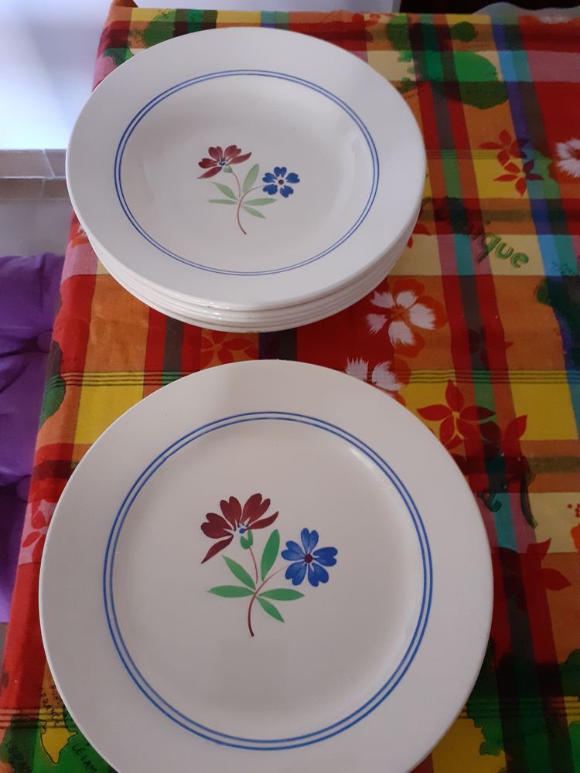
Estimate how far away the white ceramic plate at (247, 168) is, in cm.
41.4
